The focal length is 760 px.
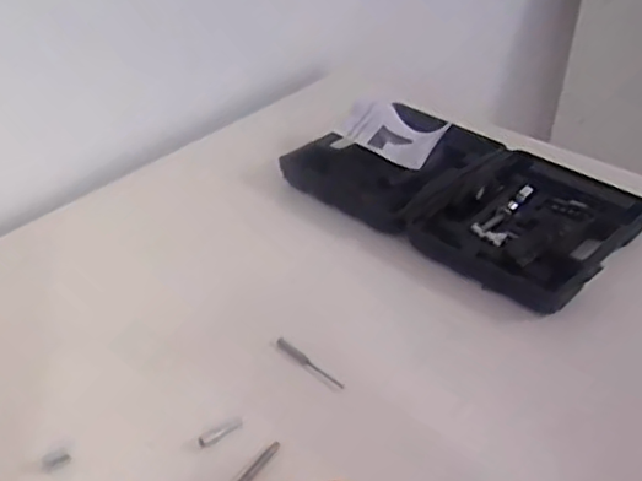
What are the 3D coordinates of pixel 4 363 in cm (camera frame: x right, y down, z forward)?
(-23.7, 9.2, 56.7)

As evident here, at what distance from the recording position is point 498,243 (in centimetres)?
70.7

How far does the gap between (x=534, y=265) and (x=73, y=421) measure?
0.41 metres

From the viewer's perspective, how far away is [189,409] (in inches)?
22.00

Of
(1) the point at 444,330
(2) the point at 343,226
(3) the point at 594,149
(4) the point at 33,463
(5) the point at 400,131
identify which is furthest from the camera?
(3) the point at 594,149

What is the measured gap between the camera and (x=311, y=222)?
761mm

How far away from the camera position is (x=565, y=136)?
1.93 metres

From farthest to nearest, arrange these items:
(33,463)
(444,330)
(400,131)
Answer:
(400,131) > (444,330) > (33,463)

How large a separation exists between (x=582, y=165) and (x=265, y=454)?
0.47 m

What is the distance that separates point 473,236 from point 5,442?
1.419 feet

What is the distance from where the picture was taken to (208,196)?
765 mm

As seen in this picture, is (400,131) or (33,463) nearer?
(33,463)

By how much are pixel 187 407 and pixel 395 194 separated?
13.18 inches

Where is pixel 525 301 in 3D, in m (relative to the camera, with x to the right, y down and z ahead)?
(0.179, 0.053, 0.665)

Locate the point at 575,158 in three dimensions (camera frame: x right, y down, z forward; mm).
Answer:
(271, -87, 813)

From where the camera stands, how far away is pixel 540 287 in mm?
667

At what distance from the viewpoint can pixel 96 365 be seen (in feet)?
1.89

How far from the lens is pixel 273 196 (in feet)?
2.55

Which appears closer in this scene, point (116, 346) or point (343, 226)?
point (116, 346)

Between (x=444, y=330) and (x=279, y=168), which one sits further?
(x=279, y=168)

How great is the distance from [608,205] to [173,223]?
0.42m

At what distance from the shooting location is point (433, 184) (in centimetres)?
78.6

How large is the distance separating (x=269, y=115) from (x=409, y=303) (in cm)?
31.9
